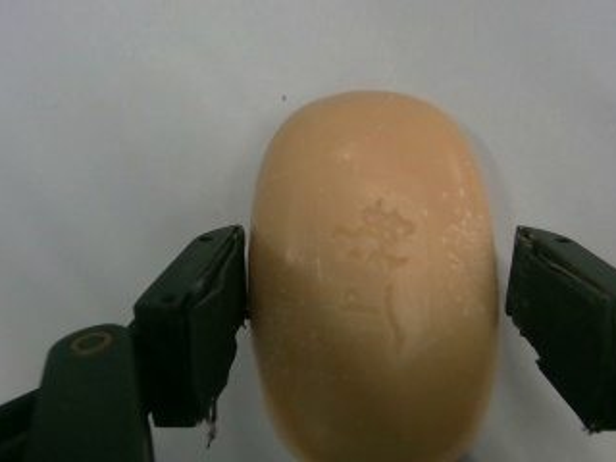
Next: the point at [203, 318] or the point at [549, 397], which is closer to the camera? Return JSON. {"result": "point at [203, 318]"}
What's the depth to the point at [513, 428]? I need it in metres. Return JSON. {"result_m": 0.107}
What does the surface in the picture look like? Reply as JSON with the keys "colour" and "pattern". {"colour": "light grey", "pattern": "plain"}
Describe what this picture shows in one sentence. An orange-tan, rounded bar that looks like soap, with faint markings pressed into its top, sits between two black gripper jaws on a plain pale surface.
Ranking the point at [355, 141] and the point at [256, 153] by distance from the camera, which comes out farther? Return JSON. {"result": "point at [256, 153]"}
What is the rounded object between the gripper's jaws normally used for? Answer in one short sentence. It looks like a bar of soap, which is normally used for washing.
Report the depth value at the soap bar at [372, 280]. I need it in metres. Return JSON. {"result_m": 0.075}
